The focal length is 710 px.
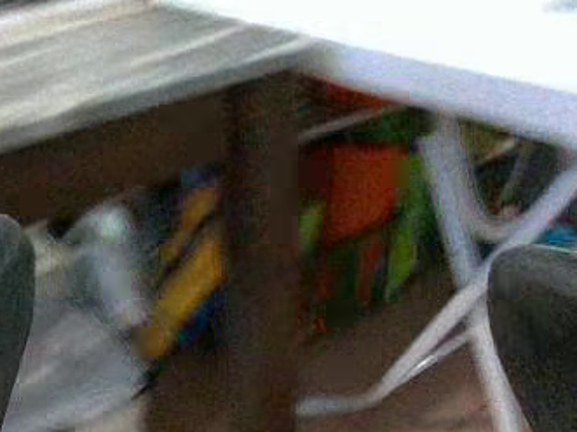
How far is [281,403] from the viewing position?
0.826 metres

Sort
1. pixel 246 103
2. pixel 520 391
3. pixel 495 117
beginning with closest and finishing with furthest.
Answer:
1. pixel 520 391
2. pixel 495 117
3. pixel 246 103

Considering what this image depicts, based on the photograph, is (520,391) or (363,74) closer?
(520,391)

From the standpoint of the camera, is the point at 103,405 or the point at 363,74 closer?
the point at 363,74

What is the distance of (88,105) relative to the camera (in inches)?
19.32

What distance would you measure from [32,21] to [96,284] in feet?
1.472

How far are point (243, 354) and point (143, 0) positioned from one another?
0.415m

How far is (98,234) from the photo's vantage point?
3.616 ft

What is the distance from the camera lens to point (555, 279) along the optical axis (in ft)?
0.297

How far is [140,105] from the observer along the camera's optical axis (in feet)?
1.694

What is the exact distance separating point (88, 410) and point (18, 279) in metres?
0.848

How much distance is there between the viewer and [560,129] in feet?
1.589

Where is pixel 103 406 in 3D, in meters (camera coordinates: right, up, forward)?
(-0.236, -0.244, 0.885)

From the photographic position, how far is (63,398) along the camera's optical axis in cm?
86.9

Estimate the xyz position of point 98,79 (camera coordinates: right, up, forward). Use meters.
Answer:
(-0.148, 0.106, 0.541)

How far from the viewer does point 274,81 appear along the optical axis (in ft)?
1.983

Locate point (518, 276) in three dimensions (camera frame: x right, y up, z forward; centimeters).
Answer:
(3.0, -0.8, 9.8)

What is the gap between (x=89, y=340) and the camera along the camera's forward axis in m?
0.950

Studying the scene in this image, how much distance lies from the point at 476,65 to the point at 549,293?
1.550 feet

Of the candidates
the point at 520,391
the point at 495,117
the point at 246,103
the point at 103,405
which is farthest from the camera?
the point at 103,405

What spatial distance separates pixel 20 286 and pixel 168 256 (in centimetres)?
96.8

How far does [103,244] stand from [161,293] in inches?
4.60

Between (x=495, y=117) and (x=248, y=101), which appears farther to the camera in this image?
(x=248, y=101)
